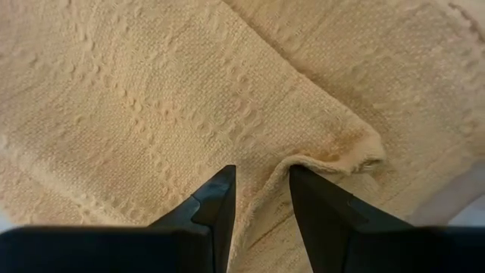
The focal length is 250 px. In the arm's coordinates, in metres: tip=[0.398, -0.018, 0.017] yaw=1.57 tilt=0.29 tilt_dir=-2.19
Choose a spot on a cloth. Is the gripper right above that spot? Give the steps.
Cloth: at (169, 89)
Going straight down, the gripper lands at: (268, 175)
Offset right in the image ≈ -0.048 m
Offset up in the image ≈ 0.039 m
Image right, in the arm's axes = (cos(yaw), sin(yaw)) = (cos(1.57), sin(1.57)) = (0.001, 1.000)
Image up, in the arm's axes = (-sin(yaw), cos(yaw)) = (-1.000, 0.001)
Move = offset right × image right + offset up × image up = -0.048 × (0.001, 1.000) + 0.039 × (-1.000, 0.001) = (-0.039, -0.048) m
Target = tip + move = (0.398, -0.018) + (-0.039, -0.048) = (0.359, -0.066) m
Distance to move = √((-0.039)² + (-0.048)²) = 0.062 m
Lined up (within 0.02 m)? 0.062 ≥ 0.02, so no
